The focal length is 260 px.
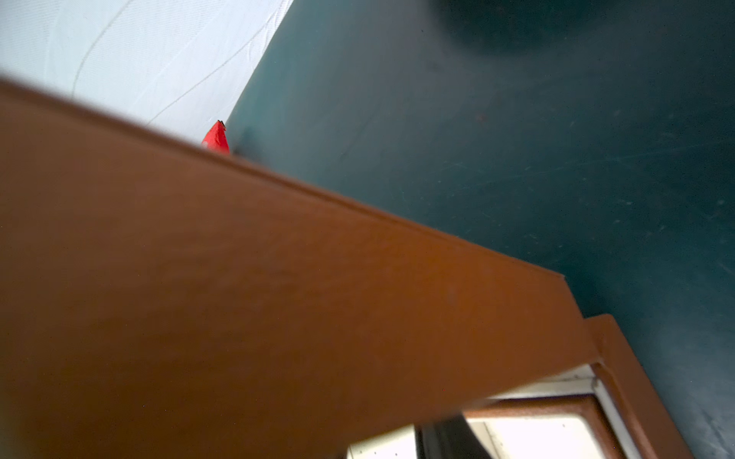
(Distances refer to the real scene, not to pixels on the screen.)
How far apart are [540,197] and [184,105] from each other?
59.3 cm

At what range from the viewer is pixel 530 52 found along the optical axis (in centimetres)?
15.4

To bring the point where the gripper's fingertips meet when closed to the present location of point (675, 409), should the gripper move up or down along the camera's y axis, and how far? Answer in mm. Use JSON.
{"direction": "down", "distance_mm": 27}

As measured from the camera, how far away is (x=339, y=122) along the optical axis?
0.278 meters

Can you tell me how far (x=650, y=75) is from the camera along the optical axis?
0.120m

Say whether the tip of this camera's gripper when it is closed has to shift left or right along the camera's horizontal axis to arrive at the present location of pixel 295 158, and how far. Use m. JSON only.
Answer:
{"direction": "left", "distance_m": 0.108}

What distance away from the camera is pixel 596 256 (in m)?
0.133

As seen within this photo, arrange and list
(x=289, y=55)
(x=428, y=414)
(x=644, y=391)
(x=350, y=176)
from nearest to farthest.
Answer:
1. (x=428, y=414)
2. (x=644, y=391)
3. (x=350, y=176)
4. (x=289, y=55)

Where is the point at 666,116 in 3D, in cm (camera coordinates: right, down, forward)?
(13.2, -4.5, 11.7)

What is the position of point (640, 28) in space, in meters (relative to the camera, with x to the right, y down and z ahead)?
(0.126, -0.087, 0.122)

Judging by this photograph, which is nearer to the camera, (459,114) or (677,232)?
(677,232)

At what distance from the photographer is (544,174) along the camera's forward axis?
0.149 meters

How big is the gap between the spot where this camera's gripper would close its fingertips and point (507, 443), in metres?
0.069

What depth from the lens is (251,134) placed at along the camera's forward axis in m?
0.442

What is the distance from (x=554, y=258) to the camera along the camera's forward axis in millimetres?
145

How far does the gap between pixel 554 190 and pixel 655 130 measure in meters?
0.046

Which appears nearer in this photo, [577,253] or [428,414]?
[428,414]

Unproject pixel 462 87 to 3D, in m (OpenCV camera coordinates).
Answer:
(0.061, -0.090, 0.183)

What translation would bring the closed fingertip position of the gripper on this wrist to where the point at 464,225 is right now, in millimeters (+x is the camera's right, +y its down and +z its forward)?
(61, -49, 87)

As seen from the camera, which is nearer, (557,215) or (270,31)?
(557,215)

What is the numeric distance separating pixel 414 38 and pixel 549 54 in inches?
4.19

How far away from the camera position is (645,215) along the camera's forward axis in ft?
0.397

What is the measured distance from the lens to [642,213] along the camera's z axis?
0.122 metres

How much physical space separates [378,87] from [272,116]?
0.721 feet

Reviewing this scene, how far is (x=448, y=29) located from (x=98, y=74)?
1.698 feet

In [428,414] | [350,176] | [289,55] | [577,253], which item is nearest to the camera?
[428,414]

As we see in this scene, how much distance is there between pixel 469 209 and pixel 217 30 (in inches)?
17.10
